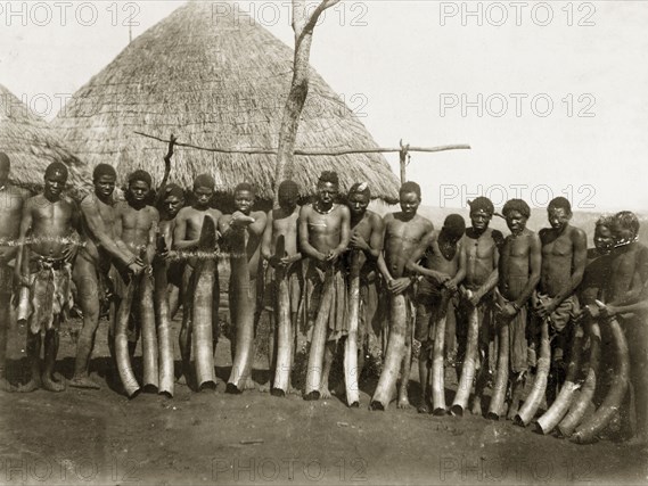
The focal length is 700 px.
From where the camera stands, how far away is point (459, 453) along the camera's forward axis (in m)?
5.09

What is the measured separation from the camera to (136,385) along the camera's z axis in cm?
553

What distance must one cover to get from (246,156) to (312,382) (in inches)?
229

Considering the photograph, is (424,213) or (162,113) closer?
(162,113)

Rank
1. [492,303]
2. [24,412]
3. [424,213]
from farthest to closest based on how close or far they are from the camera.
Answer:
1. [424,213]
2. [492,303]
3. [24,412]

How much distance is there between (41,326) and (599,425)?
440 cm

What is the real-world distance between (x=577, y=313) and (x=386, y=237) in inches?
66.6

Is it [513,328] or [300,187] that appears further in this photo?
[300,187]

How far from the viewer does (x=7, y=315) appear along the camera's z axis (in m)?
5.66

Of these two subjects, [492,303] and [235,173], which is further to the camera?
[235,173]

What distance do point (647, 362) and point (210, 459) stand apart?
351cm

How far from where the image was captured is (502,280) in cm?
588

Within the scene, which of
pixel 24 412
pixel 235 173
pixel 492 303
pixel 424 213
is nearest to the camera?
pixel 24 412

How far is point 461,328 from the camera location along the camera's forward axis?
6.00m

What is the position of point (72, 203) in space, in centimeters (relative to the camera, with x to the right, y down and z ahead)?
(-205, -32, 567)

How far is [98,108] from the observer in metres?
12.0

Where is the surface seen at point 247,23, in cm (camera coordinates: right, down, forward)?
(-146, -419, 1330)

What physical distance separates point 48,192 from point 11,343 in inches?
61.6

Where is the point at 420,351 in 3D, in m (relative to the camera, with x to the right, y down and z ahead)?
(0.84, 0.93, 6.02)

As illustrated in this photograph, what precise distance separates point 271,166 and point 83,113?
12.3 ft

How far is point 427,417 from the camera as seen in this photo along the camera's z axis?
5.61m

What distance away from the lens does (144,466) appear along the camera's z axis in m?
4.61

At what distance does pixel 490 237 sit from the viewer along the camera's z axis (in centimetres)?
593
